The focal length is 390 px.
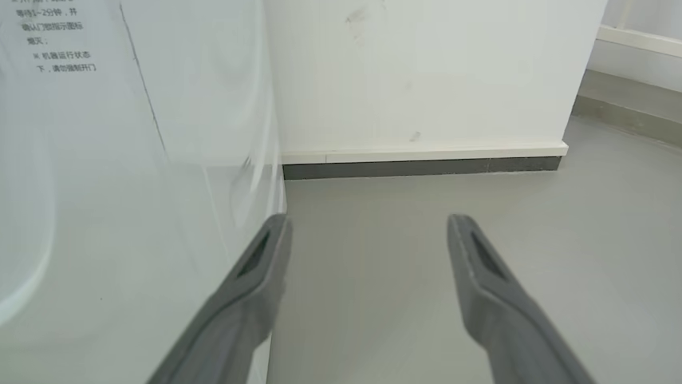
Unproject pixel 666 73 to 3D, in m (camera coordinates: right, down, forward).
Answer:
(1.066, -0.390, 1.216)

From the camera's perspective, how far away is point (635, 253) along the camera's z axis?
0.73 metres

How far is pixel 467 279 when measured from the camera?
3.53 inches

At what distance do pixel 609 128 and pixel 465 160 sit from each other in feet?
1.83

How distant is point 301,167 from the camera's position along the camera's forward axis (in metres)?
0.94

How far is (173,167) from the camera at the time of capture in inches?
9.91

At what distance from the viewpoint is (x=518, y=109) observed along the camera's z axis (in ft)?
2.81

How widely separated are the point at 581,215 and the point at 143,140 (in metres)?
0.87

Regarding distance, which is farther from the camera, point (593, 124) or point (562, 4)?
point (593, 124)

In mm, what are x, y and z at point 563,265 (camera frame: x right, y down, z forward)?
(419, 138, 712)

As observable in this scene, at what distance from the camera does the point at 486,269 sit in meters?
0.09

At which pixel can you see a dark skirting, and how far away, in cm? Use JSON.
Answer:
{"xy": [421, 164], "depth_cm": 93.3}

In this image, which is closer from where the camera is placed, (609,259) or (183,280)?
(183,280)

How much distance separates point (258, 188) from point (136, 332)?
256 mm

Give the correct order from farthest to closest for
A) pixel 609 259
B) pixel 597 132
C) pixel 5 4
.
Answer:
pixel 597 132 → pixel 609 259 → pixel 5 4

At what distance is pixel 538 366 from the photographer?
67 millimetres

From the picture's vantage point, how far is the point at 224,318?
78 millimetres

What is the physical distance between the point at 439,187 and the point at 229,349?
2.911 feet
